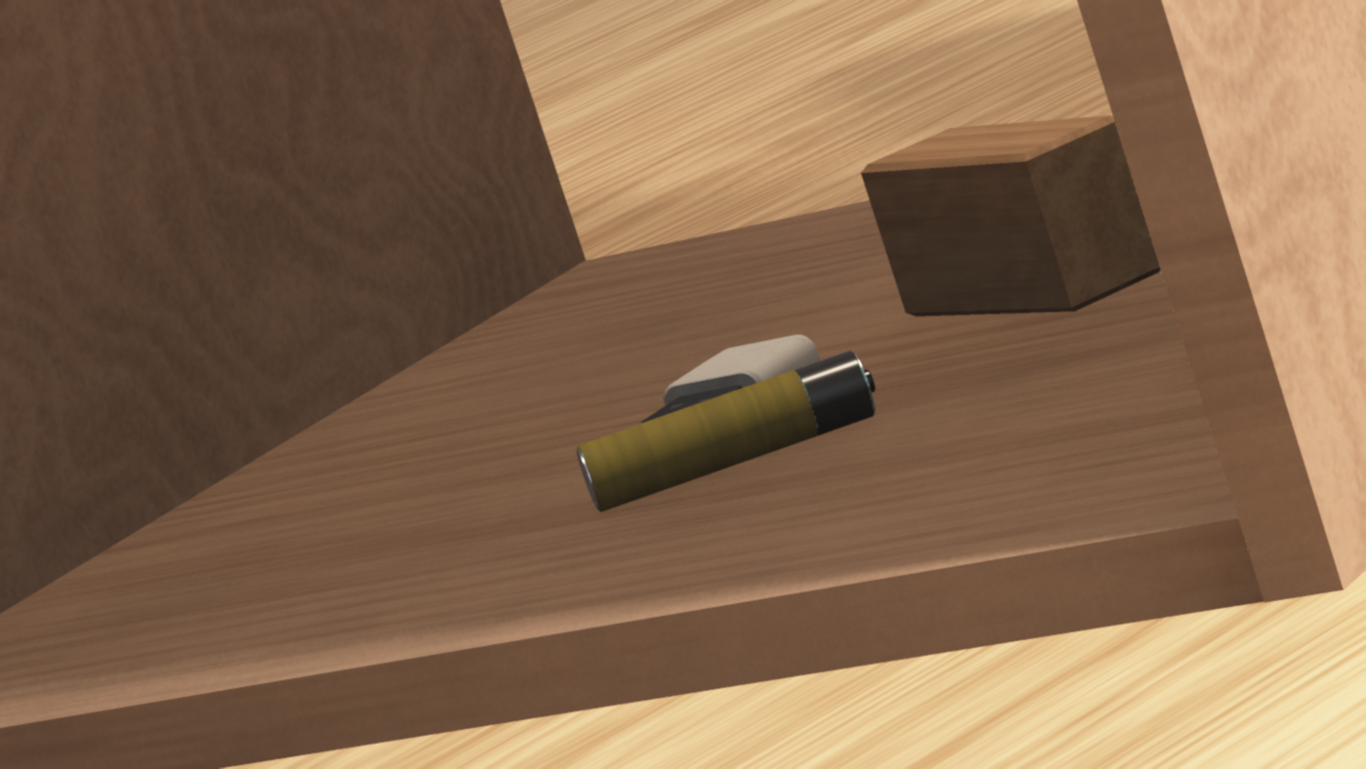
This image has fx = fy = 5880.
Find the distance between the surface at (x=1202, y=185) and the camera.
about 28.9 inches
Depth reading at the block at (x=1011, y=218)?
about 35.8 inches
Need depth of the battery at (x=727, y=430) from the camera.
about 34.3 inches
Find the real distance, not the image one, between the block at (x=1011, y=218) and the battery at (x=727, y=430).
about 2.7 inches
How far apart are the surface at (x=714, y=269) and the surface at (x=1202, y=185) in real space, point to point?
about 12.5 inches
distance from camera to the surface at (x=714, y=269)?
about 41.2 inches
